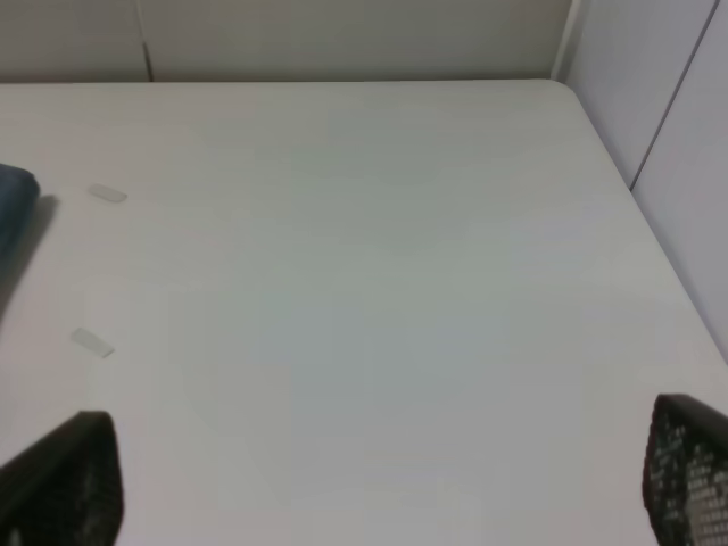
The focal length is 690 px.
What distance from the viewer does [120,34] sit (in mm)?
628

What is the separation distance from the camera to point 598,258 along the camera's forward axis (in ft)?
1.73

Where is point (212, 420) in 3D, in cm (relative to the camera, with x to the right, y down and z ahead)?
(-9.2, 8.7, 41.1)

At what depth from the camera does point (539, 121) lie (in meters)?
0.65

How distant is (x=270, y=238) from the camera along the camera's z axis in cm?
52.0

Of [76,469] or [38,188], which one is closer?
[76,469]

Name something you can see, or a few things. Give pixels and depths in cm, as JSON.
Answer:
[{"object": "shorts", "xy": [14, 204], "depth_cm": 49.7}]

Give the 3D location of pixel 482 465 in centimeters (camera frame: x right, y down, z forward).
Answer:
(6.6, 11.1, 40.1)

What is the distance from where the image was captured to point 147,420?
408 mm

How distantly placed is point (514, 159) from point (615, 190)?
0.09m

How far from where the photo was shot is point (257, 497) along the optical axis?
380mm

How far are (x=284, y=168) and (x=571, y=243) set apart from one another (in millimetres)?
239

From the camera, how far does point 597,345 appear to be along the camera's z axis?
0.47 metres

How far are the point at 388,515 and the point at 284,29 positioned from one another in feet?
1.49

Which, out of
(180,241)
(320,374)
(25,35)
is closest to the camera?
(320,374)

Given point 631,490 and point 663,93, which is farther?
point 663,93

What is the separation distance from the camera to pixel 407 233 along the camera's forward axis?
21.02 inches

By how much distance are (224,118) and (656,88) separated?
1.193 feet
